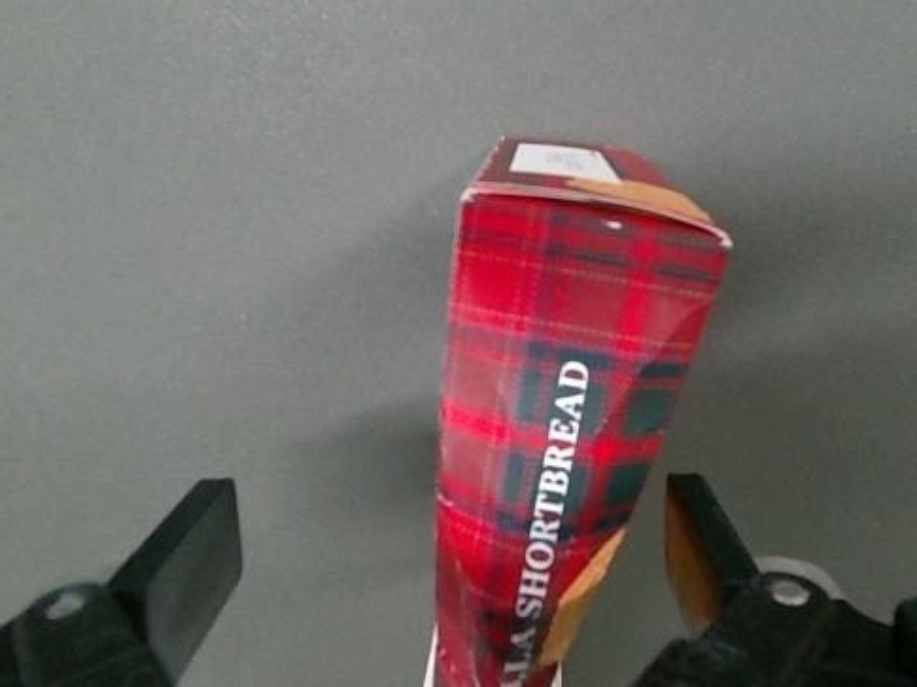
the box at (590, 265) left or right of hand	right
